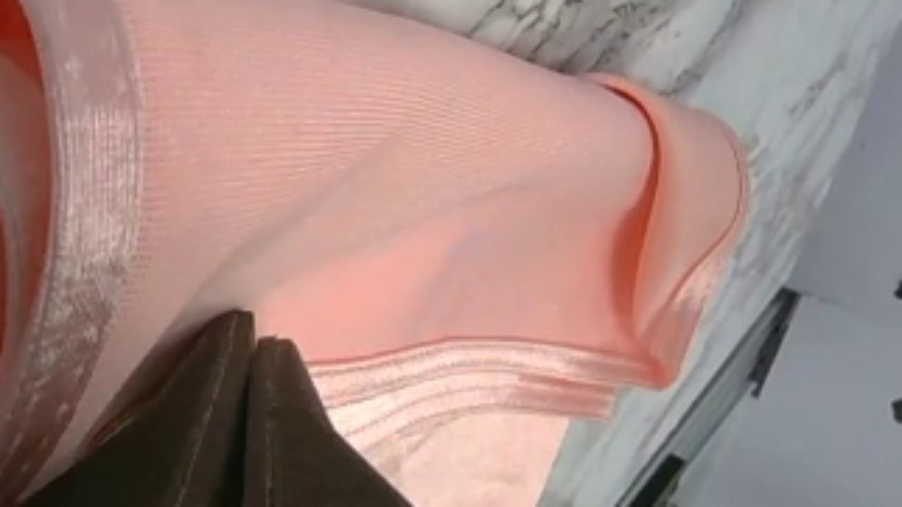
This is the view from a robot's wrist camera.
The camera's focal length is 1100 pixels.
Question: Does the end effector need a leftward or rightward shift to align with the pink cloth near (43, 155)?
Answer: Confirmed: left.

